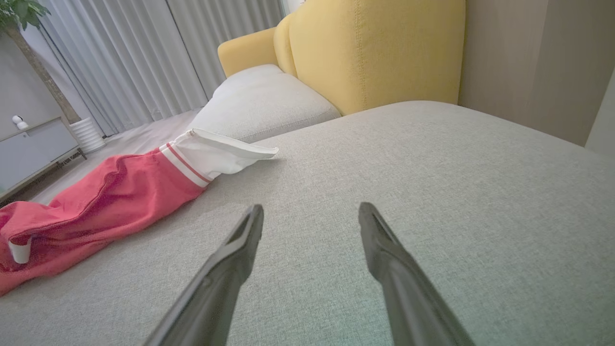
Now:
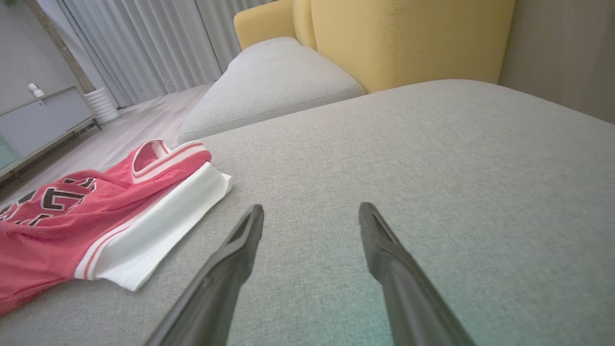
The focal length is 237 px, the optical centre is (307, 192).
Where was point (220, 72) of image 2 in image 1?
[206, 99]
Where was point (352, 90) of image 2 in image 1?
[328, 113]
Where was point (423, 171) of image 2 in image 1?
[378, 182]
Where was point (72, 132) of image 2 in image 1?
[56, 163]
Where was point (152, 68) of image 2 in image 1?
[138, 97]
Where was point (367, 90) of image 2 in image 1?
[342, 113]
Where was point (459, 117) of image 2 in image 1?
[413, 135]
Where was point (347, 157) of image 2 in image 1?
[317, 174]
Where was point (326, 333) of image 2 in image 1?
[295, 318]
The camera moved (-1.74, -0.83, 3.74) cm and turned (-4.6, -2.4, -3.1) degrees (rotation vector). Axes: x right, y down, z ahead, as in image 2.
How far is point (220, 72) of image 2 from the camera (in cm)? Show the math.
In image 1: (206, 99)
Lens distortion: small
With the camera's turn undone = (206, 99) rotated by (4.6, 2.4, 3.1) degrees = (220, 73)
Shift in y = 73 - 72 = 1 px, too small to triangulate
Estimated depth: about 344.5 cm
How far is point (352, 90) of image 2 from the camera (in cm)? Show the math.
In image 1: (328, 113)
Lens distortion: small
With the camera's turn undone = (328, 113) rotated by (4.6, 2.4, 3.1) degrees = (344, 92)
Shift in x = 344 - 352 = -8 px, too small to triangulate
Estimated depth: about 65.3 cm
